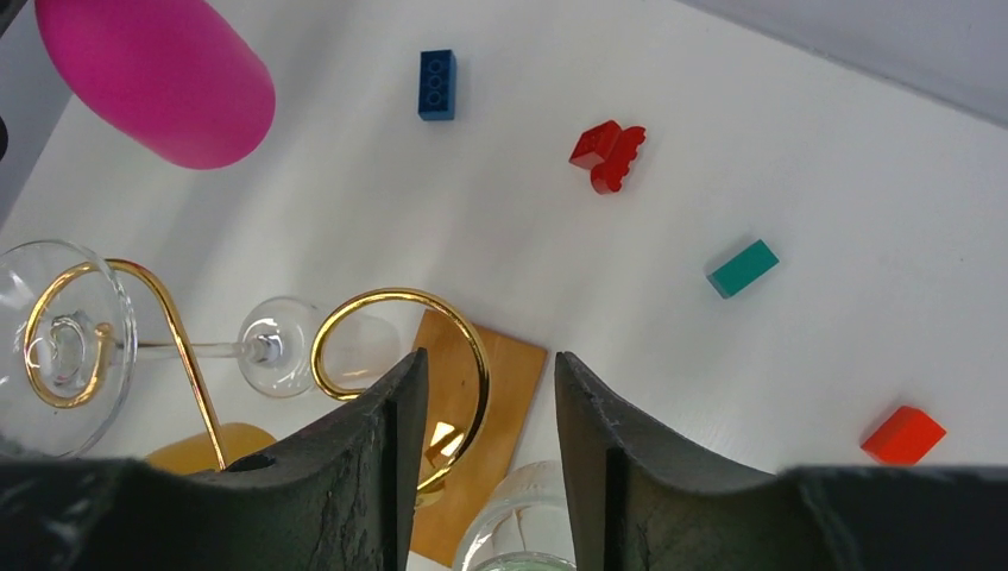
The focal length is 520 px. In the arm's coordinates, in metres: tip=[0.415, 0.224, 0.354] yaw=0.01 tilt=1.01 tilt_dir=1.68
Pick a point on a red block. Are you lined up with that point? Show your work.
Red block: pixel (908, 434)
Where the gripper would land if lowered vertically: (549, 360)
Gap right in the image ≈ 0.284 m
Gap up in the image ≈ -0.057 m
Image right, in the arm's axes = (cos(yaw), sin(yaw)) = (cos(0.01), sin(0.01)) = (1.000, 0.010)
Image up, in the arm's axes = (-sin(yaw), cos(yaw)) = (-0.010, 1.000)
Move = gap right × image right + gap up × image up = 0.284 × (1.000, 0.010) + (-0.057) × (-0.010, 1.000) = (0.285, -0.054) m
Goal = tip + move = (0.415, 0.224) + (0.285, -0.054) = (0.700, 0.170) m
Distance to move = √(0.285² + (-0.054)²) = 0.290 m
Lined up (within 0.02 m)? 0.290 ≥ 0.02, so no
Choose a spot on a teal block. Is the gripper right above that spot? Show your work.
Teal block: pixel (750, 264)
Where the gripper would land if lowered vertically: (549, 360)
Gap right in the image ≈ 0.172 m
Gap up in the image ≈ 0.081 m
Image right, in the arm's axes = (cos(yaw), sin(yaw)) = (cos(0.01), sin(0.01)) = (1.000, 0.010)
Image up, in the arm's axes = (-sin(yaw), cos(yaw)) = (-0.010, 1.000)
Move = gap right × image right + gap up × image up = 0.172 × (1.000, 0.010) + 0.081 × (-0.010, 1.000) = (0.171, 0.083) m
Goal = tip + move = (0.415, 0.224) + (0.171, 0.083) = (0.586, 0.307) m
Distance to move = √(0.171² + 0.083²) = 0.190 m
Lined up (within 0.02 m)? 0.190 ≥ 0.02, so no
